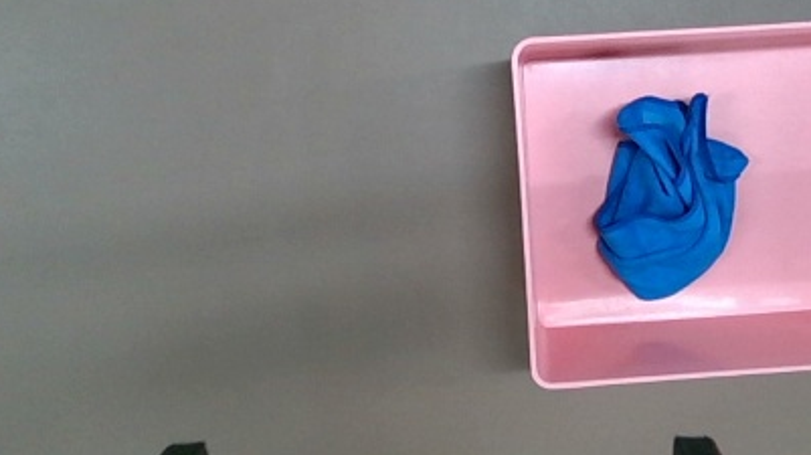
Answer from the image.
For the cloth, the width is 4 inches.
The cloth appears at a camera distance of 23 inches.
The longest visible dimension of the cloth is 6 inches.
